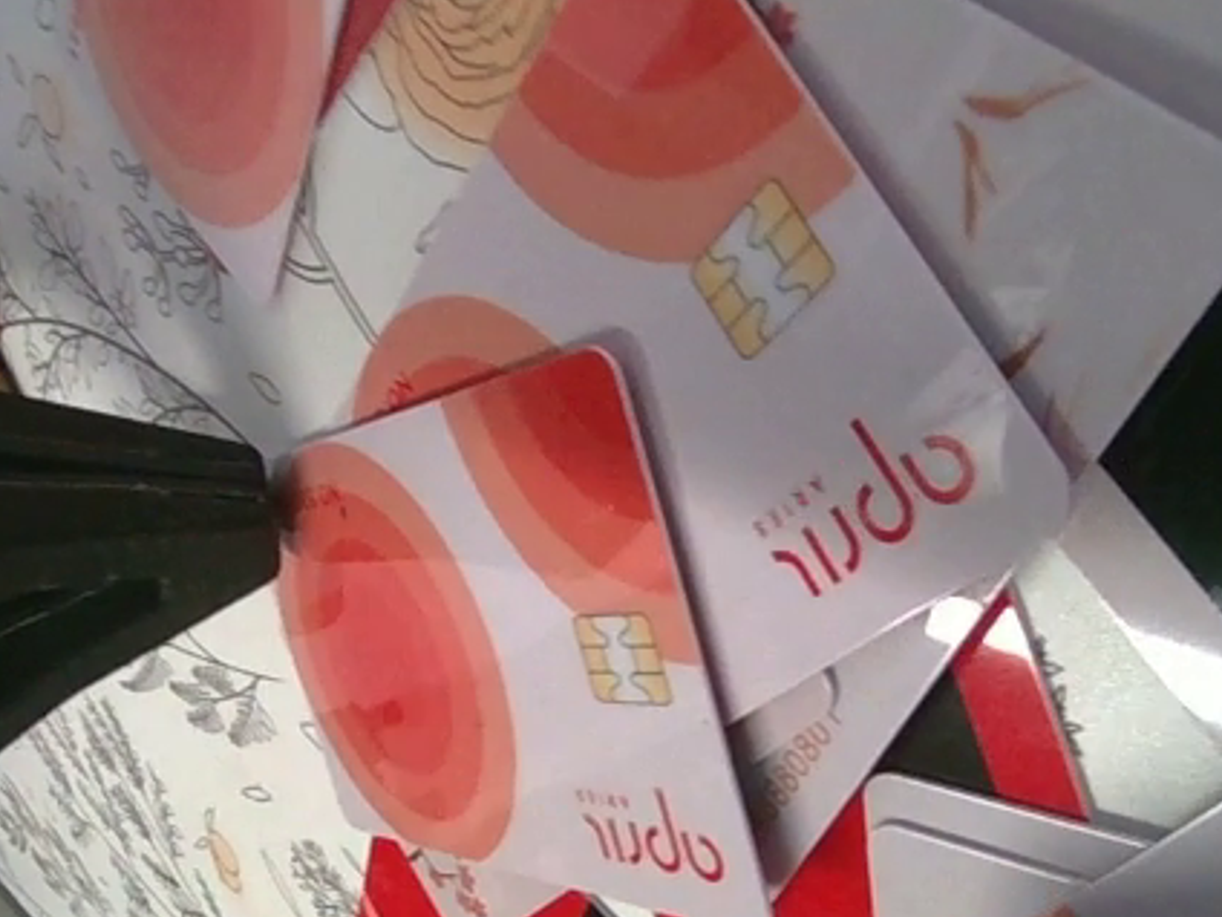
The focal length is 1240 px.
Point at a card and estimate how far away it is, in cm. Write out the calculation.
Pixel: (491, 632)
Opposite edges: (424, 404), (567, 888)
Span in pixels = √((567 − 424)² + (888 − 404)²) = 505 px
Actual span ≈ 5.6 cm
Depth = focal length × actual span ÷ span in pixels = 1240 × 5.6 ÷ 505 = 13.8 cm
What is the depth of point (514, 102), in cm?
10.6
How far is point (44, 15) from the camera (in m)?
0.168
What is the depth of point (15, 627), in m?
0.160
